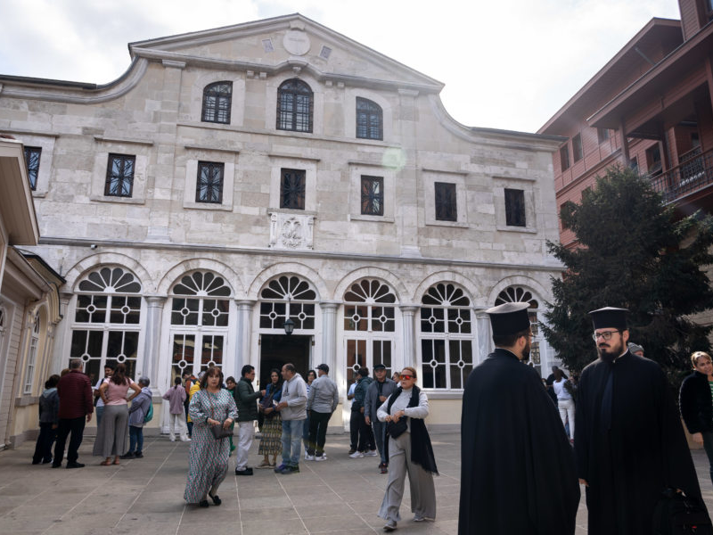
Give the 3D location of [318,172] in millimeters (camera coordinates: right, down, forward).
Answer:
(-1211, -3021, 16426)

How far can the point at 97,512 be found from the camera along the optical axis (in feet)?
19.9

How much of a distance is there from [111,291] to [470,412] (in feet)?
43.9

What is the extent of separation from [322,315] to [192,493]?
927 cm

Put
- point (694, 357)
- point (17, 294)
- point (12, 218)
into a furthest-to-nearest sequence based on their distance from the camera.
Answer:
point (17, 294), point (12, 218), point (694, 357)

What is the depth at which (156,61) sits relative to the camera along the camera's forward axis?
52.8 ft

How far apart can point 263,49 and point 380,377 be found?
12.5 m

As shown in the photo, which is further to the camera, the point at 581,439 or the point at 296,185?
the point at 296,185

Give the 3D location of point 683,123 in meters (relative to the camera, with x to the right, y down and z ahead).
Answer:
(11.09, -4.89, 17.88)

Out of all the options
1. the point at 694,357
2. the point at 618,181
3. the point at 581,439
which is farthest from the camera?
the point at 618,181

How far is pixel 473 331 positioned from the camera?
54.0ft

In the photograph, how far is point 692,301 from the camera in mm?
12191

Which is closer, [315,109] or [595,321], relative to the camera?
[595,321]

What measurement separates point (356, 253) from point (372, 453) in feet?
21.3

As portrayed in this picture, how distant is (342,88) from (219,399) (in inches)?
519

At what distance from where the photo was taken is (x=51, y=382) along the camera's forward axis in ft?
31.7

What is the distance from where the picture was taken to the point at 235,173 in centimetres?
1575

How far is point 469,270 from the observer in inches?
656

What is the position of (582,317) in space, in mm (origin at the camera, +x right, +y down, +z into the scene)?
(5555, 1239, 12887)

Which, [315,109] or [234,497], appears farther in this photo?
[315,109]

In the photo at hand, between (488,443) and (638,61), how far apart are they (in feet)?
76.0

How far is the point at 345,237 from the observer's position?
16.0 metres

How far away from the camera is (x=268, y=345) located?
18.0 meters
